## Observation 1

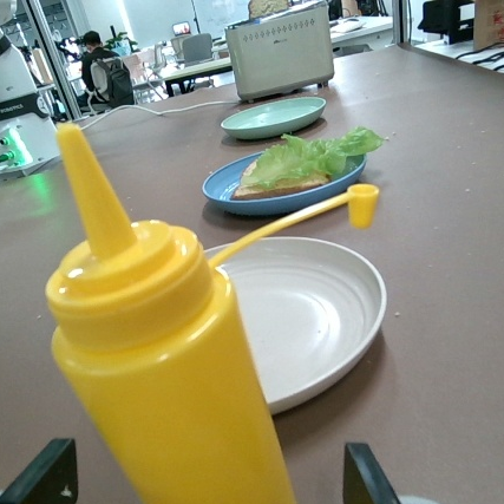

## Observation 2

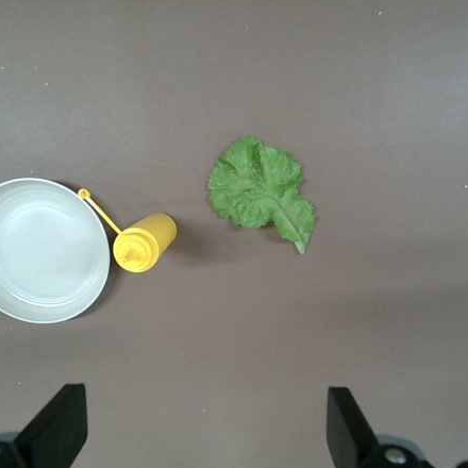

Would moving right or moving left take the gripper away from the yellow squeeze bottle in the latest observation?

right

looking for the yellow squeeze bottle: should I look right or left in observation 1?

left

